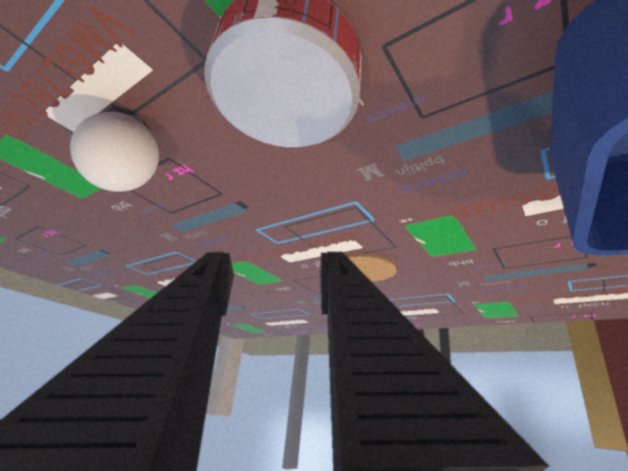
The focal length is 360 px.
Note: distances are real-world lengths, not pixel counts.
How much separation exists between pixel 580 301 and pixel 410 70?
49.1 cm

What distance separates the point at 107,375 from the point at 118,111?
0.253 m

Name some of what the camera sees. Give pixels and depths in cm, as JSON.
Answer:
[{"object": "coaster", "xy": [374, 266], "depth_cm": 46.7}, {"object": "can", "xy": [285, 70], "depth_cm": 18.0}, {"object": "ball", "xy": [114, 151], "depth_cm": 23.9}]

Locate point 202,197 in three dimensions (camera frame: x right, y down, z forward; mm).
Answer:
(-113, -38, 363)

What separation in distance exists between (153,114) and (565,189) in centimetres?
28.7

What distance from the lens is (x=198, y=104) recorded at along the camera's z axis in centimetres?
25.2

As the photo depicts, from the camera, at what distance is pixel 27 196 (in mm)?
397

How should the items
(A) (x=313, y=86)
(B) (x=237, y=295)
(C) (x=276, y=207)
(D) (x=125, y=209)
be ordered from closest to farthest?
(A) (x=313, y=86) → (C) (x=276, y=207) → (D) (x=125, y=209) → (B) (x=237, y=295)

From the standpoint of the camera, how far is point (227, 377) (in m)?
1.401

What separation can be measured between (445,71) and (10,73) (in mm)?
287

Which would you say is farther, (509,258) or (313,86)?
(509,258)

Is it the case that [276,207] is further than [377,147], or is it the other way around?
[276,207]

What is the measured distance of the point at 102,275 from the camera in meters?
0.625

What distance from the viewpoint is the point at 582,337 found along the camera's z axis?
1.987 metres

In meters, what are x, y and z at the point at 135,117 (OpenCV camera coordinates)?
(-0.134, -0.089, 0.270)

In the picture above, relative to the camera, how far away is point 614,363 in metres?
1.862

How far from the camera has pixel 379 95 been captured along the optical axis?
0.231 m

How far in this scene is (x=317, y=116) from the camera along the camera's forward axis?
0.205 metres
